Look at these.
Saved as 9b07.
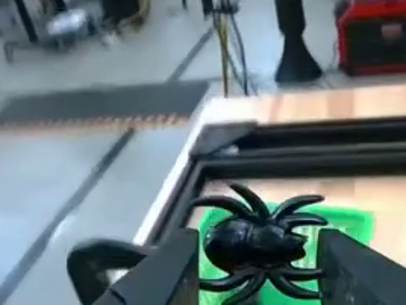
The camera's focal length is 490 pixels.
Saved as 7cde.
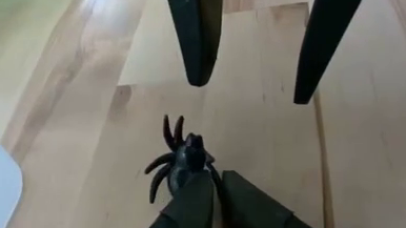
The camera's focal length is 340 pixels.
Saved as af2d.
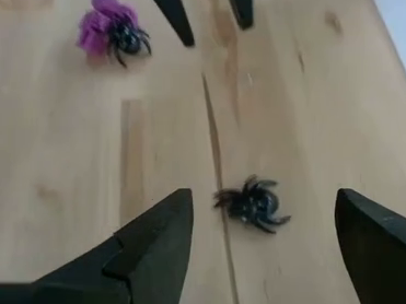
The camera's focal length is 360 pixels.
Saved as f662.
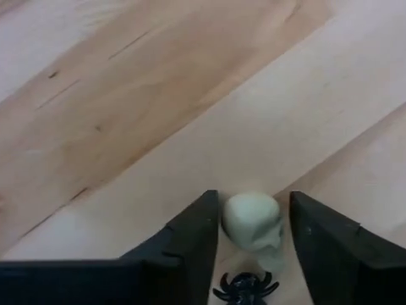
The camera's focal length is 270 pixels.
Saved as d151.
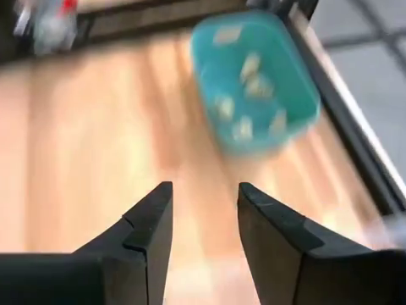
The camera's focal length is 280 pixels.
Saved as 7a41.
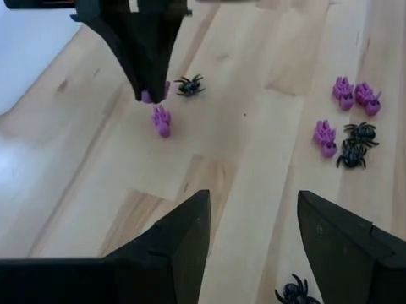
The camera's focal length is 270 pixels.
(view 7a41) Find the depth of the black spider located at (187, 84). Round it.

1 ft

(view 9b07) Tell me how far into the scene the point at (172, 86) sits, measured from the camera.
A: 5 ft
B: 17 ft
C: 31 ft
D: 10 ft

D: 10 ft

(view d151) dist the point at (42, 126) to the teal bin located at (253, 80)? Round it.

1 ft

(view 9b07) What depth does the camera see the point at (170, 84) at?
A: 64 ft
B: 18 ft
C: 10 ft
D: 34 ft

C: 10 ft

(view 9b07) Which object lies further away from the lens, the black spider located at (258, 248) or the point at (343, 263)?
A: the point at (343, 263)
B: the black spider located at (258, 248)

B: the black spider located at (258, 248)

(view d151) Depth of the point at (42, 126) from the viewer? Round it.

1 ft

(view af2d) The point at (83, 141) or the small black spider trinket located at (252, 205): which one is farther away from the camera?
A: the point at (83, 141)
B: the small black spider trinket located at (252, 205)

A: the point at (83, 141)

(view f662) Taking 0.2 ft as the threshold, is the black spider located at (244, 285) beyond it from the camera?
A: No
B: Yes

B: Yes

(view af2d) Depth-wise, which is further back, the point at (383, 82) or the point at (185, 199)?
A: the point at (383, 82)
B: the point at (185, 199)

A: the point at (383, 82)

